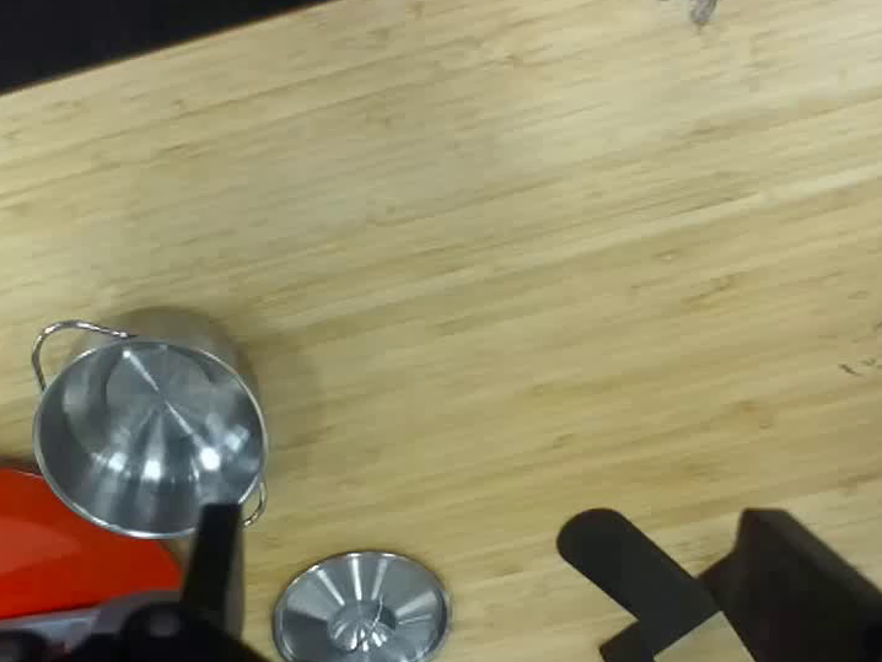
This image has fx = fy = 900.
(1) In the robot's view, is the steel pot at column 149, row 428 narrower than 2 inches?
Solution: no
(2) Determine whether the steel pot at column 149, row 428 must move left or right to become horizontally centred in the image.
Solution: right
